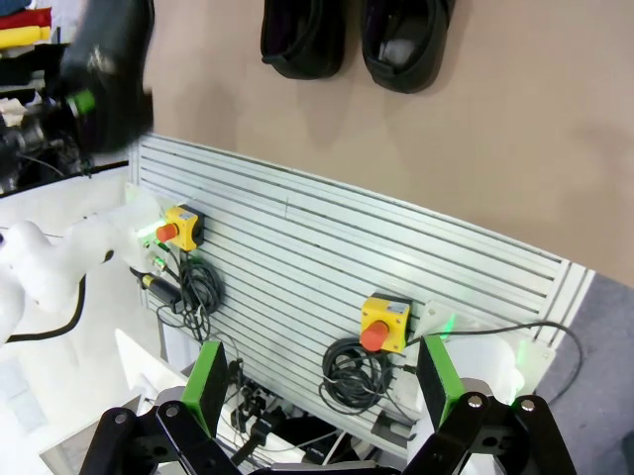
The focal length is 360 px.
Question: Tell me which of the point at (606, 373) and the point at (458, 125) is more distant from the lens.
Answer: point at (606, 373)

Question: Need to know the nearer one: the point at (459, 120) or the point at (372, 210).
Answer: point at (459, 120)

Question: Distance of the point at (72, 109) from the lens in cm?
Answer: 30.2

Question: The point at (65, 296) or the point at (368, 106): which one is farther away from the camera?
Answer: point at (65, 296)

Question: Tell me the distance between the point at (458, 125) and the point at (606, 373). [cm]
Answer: 141.2

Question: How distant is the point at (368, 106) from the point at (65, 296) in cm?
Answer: 66.3

